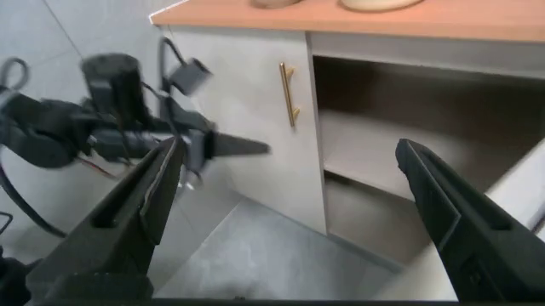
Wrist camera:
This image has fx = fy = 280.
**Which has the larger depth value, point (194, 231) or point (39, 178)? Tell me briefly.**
point (194, 231)

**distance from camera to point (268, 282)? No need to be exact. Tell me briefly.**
I'd say 37 inches.

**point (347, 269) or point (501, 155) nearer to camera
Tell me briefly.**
The closer one is point (501, 155).

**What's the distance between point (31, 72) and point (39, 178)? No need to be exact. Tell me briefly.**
Close to 9 inches.

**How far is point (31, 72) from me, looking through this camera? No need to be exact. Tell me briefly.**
Point (31, 72) sits about 21 inches away.

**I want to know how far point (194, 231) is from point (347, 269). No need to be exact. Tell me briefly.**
The distance is about 22 inches.

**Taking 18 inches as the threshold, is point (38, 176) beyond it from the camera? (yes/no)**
yes

